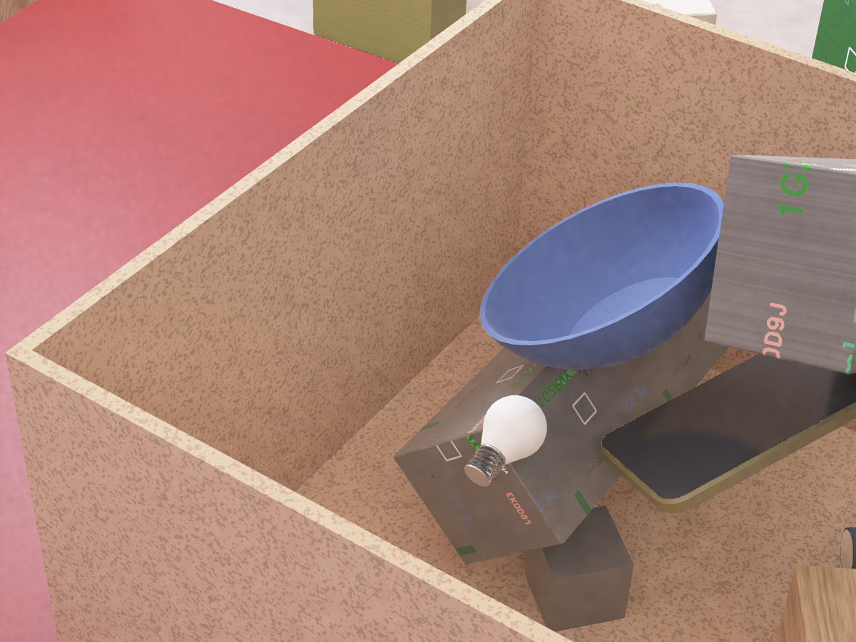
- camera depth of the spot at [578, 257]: 831 millimeters
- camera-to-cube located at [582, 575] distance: 796 millimeters
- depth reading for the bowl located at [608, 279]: 825 millimeters
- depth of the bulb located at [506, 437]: 731 millimeters
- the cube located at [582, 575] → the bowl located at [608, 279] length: 148 millimeters
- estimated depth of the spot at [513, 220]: 994 millimeters
